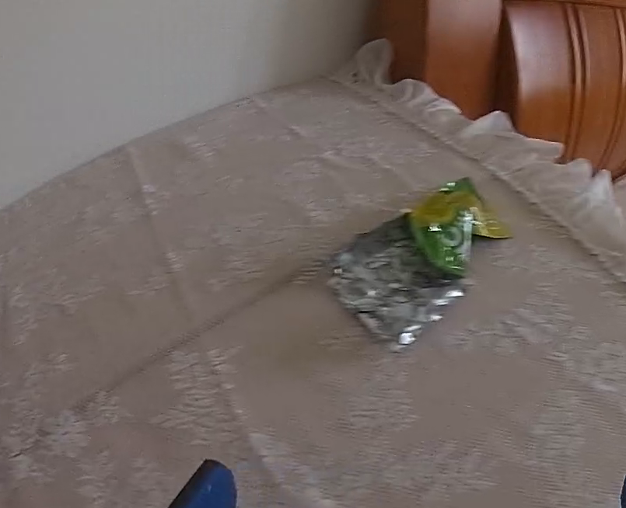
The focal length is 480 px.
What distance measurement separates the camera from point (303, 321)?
30.5 cm

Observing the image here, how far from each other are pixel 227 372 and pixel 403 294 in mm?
123

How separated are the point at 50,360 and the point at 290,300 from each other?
6.88 inches

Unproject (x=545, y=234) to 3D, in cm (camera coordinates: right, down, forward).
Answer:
(18.9, -2.1, 36.4)

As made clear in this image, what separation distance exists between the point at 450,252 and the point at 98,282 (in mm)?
260

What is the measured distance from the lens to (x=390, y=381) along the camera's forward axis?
27.1 centimetres

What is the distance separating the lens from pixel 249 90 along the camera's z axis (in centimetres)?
55.6

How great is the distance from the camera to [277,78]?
22.28 inches

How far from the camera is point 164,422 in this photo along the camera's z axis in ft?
0.84

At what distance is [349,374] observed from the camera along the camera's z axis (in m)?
0.28

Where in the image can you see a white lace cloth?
(203, 378)

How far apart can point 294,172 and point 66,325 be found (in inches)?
8.97

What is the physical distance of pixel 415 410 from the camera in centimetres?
25.6

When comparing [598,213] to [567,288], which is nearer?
[567,288]

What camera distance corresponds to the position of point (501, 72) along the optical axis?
0.59 metres

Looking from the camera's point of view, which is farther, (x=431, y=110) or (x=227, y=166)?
(x=431, y=110)

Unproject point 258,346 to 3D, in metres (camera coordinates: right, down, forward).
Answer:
(-0.034, 0.056, 0.292)
